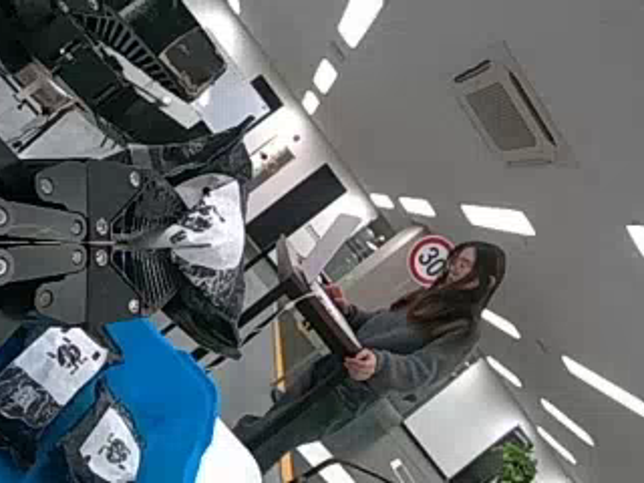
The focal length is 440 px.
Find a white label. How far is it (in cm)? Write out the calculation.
Location: (61, 361)
Opposite edges: (38, 383), (85, 337)
Apparent size = √((85 - 38)² + (383 - 337)²) = 66 px
Real size ≈ 5.3 cm
Depth = focal length · real size / apparent size = 440 · 5.3 / 66 = 35.3 cm
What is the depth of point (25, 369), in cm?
33.8
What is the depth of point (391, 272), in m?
5.393
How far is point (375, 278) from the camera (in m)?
5.384
